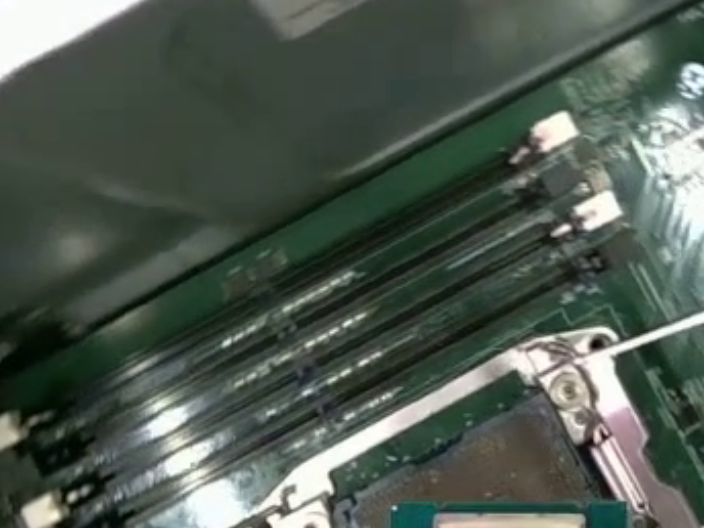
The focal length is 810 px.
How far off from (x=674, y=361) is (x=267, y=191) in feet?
0.345

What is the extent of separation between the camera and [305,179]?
0.185m

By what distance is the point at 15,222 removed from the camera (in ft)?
0.409

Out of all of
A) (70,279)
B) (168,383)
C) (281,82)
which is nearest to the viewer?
(281,82)

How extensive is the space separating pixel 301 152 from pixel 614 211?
7.1cm

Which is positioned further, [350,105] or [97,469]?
[97,469]

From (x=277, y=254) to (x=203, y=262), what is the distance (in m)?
0.019

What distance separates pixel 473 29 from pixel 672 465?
0.118m

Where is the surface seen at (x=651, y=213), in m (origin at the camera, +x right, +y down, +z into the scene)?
(0.074, -0.012, 0.193)

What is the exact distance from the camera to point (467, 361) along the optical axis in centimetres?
19.6

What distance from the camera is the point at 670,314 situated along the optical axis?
0.628ft

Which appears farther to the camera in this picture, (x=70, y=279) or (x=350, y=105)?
(x=70, y=279)

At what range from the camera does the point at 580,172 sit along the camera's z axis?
19.5 cm

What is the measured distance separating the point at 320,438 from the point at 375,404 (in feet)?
0.053

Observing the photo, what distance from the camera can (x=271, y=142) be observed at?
0.144 metres

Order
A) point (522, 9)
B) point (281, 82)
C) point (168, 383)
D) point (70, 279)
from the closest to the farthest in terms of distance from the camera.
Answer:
1. point (281, 82)
2. point (522, 9)
3. point (70, 279)
4. point (168, 383)

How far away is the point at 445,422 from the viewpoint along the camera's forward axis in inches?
7.71

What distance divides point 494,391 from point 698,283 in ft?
0.187

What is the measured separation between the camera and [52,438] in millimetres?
202

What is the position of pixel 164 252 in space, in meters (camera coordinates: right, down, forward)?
(-0.041, -0.002, 0.187)

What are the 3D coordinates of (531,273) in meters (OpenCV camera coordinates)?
(0.044, 0.002, 0.194)

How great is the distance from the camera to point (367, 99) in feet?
0.488

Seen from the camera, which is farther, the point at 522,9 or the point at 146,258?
the point at 146,258
